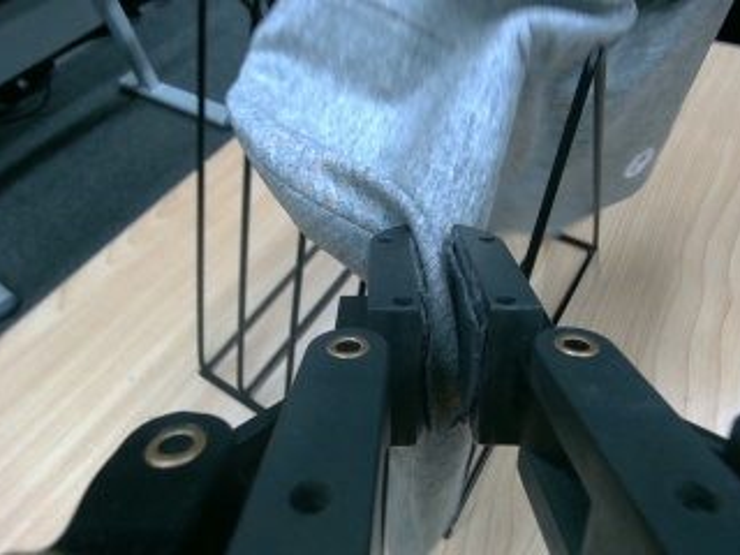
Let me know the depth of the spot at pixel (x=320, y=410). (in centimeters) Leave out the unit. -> 6.3
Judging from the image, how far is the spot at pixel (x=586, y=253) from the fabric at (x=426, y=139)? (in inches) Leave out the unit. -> 8.2
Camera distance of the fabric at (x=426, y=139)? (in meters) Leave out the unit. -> 0.141
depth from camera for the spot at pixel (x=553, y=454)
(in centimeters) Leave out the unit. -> 7.3
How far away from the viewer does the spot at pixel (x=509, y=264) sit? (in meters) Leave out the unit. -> 0.094
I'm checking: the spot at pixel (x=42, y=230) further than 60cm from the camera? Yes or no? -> Yes
